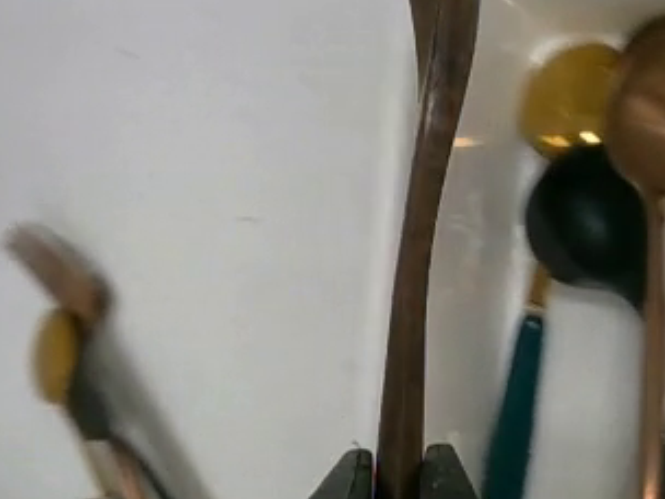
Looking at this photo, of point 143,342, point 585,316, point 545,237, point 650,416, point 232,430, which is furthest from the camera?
point 143,342

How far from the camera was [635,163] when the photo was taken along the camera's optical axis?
27.4cm

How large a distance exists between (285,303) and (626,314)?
145 mm

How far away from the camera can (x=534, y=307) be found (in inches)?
12.21

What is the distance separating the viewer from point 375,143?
362 mm

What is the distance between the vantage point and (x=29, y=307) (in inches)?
17.65

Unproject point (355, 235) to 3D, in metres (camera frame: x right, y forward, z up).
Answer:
(0.010, 0.361, 0.005)

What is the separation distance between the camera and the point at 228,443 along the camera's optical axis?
380 mm

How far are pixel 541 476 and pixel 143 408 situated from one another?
190 mm

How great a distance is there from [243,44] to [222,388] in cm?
15.2

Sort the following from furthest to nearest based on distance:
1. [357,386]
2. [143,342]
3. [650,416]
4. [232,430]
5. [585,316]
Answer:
1. [143,342]
2. [232,430]
3. [357,386]
4. [585,316]
5. [650,416]

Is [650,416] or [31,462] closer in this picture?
[650,416]

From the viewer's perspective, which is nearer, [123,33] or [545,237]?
[545,237]

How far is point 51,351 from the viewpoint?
1.390 ft

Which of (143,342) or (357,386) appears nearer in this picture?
(357,386)

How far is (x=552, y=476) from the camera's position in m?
0.30

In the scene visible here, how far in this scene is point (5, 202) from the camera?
0.46 metres

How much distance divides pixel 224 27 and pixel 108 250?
11.7 centimetres

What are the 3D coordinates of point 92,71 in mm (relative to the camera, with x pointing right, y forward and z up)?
(-114, 443, 84)

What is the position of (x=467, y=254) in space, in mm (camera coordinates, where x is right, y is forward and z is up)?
(45, 291, -2)

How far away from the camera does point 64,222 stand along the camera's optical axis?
1.451ft

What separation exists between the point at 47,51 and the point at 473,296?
275 mm

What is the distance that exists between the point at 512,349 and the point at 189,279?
159mm
